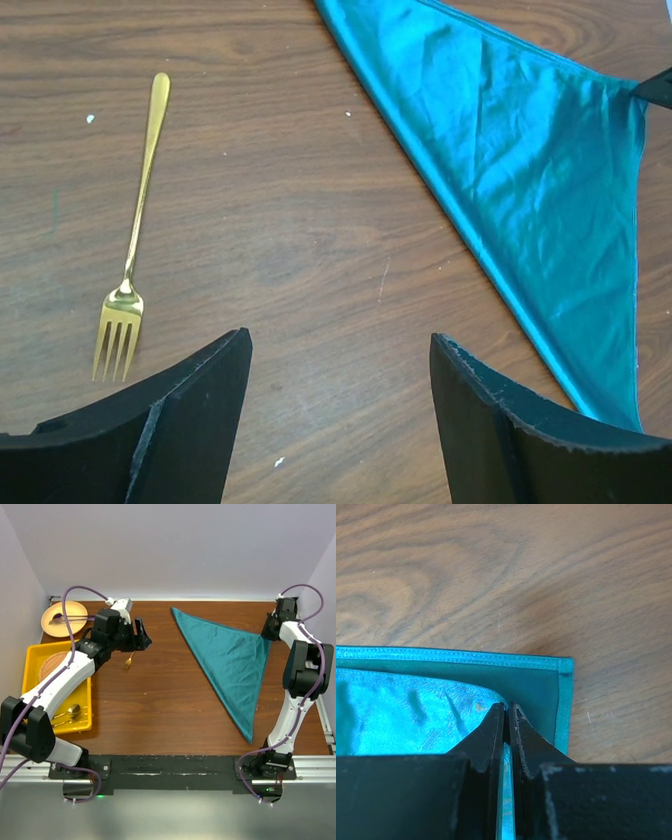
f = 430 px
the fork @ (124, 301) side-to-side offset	left: 14.9 cm
